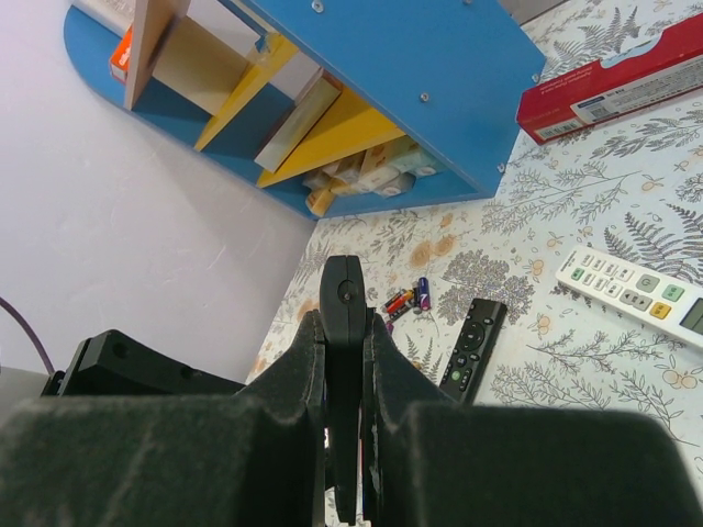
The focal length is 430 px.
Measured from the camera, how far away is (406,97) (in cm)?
42.8

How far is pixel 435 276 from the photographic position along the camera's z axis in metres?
0.517

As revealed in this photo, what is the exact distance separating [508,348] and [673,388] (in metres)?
0.132

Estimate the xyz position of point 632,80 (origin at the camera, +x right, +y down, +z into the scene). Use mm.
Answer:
(235, -158, 358)

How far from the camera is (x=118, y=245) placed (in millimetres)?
748

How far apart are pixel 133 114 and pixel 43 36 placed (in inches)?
6.54

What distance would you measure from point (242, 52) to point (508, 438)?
93.0 centimetres

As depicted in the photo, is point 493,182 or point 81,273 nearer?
point 493,182

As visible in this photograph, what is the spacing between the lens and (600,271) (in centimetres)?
33.0

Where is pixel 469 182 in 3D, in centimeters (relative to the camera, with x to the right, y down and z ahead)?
(13.3, -9.7, 48.7)

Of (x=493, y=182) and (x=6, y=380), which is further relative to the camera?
(x=493, y=182)

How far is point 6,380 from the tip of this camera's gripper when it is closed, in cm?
14.8

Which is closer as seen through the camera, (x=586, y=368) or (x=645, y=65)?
(x=586, y=368)

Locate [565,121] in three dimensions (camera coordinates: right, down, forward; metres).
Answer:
(0.212, -0.146, 0.425)

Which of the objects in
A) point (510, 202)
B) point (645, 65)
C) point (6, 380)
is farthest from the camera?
point (510, 202)

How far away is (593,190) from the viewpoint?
0.391 m

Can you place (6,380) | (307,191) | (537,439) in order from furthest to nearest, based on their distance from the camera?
(307,191) → (6,380) → (537,439)

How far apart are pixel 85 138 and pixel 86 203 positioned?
10.9 cm

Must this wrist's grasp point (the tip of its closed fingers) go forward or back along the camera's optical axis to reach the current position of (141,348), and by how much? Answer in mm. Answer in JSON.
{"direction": "forward", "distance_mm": 49}

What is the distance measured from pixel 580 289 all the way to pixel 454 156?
19.8 cm

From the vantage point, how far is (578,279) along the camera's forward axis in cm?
34.2

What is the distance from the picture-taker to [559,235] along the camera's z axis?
399 mm

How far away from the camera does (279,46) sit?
40.7 cm

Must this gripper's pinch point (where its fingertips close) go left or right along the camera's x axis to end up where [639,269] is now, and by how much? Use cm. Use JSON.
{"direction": "right", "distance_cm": 20.8}

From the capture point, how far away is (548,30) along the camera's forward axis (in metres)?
0.556

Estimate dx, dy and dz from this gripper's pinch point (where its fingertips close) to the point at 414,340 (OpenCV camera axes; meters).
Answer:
(0.073, 0.064, 0.345)

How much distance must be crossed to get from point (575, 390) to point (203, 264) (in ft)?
2.228
